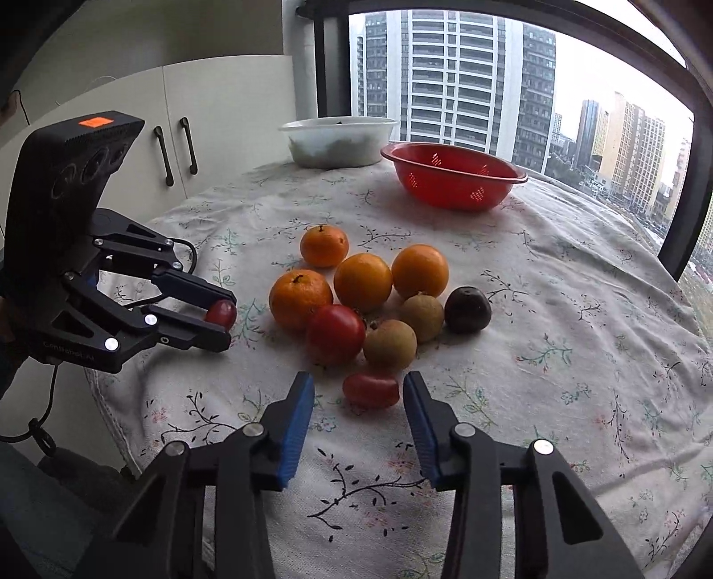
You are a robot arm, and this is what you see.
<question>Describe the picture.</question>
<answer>Two black grippers are at a cloth-covered surface with assorted fruit, a white tub and a red colander, beside a window overlooking tall buildings.</answer>
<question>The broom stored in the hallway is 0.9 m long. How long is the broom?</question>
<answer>The broom is 0.9 m long.</answer>
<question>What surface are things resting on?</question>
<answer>They are on a white cloth with a floral pattern.</answer>
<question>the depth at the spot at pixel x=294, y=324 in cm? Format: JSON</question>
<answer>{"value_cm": 15.6}</answer>
